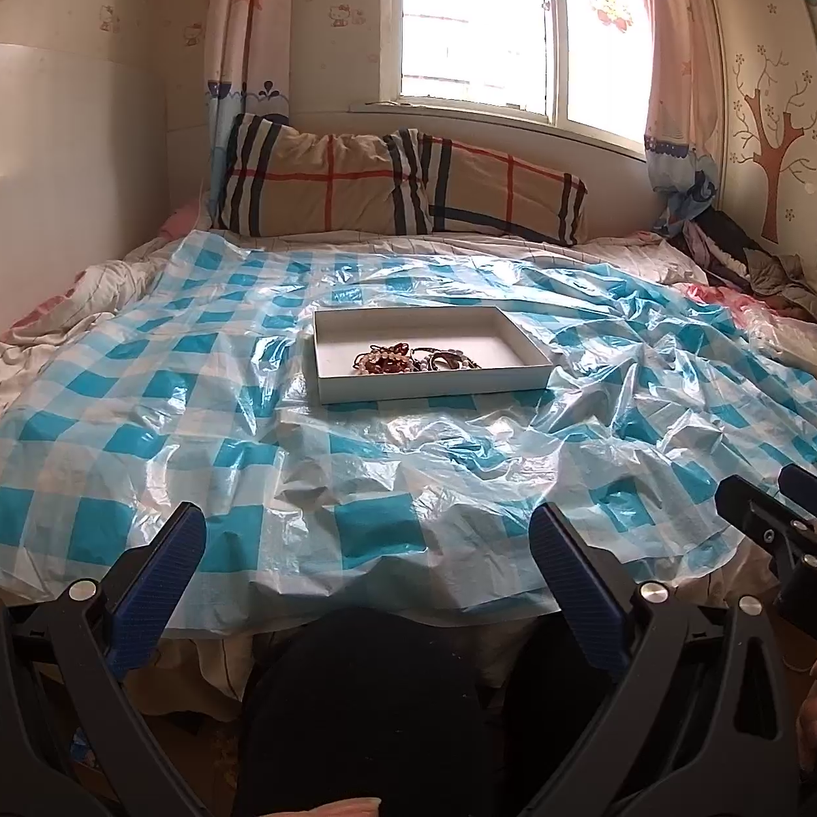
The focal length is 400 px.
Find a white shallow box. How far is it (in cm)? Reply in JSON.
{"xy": [351, 338], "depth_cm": 58.2}
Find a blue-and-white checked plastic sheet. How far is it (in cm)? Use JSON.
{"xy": [394, 506], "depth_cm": 27.5}
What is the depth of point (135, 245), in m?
1.06
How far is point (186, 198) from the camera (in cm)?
123.2
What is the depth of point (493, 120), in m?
1.11
